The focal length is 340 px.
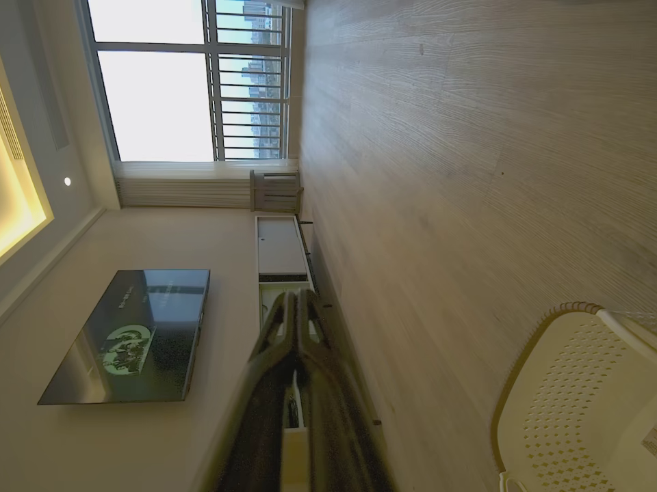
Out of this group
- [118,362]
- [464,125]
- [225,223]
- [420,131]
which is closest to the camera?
[464,125]

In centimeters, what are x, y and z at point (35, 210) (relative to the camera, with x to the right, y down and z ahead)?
(-275.4, -33.9, 289.5)

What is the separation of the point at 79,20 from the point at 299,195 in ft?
9.739

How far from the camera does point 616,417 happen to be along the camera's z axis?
47.7 centimetres

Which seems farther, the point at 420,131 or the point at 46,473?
the point at 46,473

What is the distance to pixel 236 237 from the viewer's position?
330.7cm

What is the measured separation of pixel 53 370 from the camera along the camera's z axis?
5.999 ft

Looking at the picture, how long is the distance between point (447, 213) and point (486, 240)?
0.169 meters

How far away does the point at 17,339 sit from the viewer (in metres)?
2.009

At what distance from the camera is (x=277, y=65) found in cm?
383.0

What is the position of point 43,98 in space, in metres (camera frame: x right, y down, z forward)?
(-2.926, -1.525, 3.145)

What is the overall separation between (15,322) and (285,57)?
11.341 ft

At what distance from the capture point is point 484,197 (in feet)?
2.547

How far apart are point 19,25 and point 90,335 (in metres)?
3.245

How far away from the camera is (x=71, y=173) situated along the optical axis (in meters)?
3.470

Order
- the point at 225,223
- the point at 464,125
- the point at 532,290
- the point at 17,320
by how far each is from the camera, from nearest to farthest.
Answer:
the point at 532,290, the point at 464,125, the point at 17,320, the point at 225,223

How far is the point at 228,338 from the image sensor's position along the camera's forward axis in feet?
7.044

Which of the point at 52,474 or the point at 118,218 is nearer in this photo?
the point at 52,474

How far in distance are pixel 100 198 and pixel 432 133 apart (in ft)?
13.778

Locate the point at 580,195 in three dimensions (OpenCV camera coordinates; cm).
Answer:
(38.7, -7.7, 55.5)

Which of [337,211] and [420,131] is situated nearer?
[420,131]

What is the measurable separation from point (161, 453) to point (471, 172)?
5.680 feet

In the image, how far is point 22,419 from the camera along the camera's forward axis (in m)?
1.558
